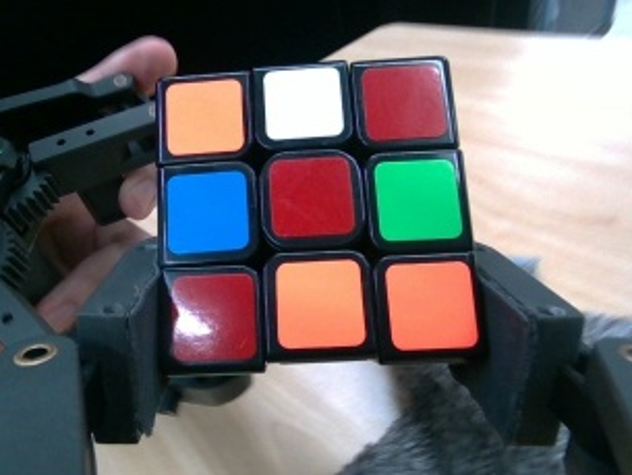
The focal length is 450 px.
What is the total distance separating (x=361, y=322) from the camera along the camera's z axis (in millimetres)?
84

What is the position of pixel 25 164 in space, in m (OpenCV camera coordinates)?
(-0.101, -0.025, 0.147)

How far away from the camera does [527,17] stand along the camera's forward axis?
1312 millimetres

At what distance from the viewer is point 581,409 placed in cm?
7.0

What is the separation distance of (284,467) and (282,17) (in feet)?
3.912

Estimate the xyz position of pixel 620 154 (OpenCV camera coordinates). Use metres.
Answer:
(0.205, -0.056, 0.326)

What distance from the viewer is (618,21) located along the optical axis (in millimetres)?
1888

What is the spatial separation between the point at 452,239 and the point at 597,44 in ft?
1.529

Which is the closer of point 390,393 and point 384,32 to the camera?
point 390,393

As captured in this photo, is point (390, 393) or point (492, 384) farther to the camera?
point (390, 393)

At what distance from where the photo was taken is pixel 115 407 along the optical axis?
69 millimetres

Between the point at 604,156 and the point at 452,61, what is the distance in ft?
0.701

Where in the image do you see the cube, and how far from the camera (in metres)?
[313,208], 0.088 metres

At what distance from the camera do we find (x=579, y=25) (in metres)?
1.656

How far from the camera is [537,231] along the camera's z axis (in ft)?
0.942

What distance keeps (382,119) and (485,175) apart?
0.268m

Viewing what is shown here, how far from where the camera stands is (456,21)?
1.309m

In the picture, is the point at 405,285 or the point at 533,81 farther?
the point at 533,81
